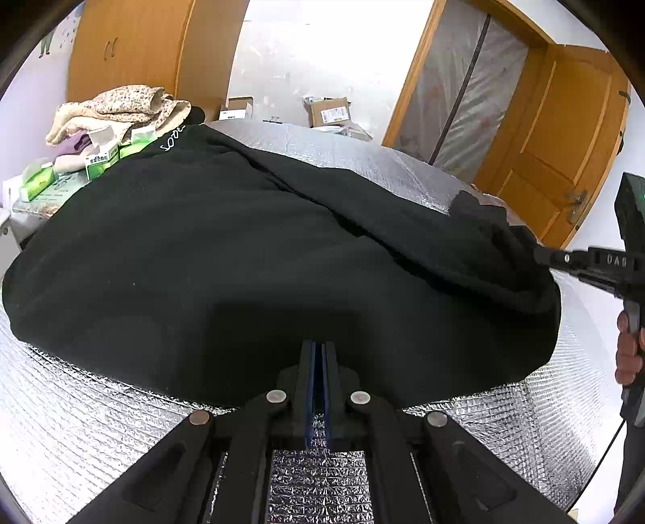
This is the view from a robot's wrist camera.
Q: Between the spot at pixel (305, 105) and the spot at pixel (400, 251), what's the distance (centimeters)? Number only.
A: 132.9
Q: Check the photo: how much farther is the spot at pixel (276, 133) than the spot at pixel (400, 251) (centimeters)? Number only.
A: 23.1
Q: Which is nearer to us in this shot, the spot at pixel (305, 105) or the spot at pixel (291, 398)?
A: spot at pixel (291, 398)
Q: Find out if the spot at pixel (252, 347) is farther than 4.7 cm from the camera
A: Yes.
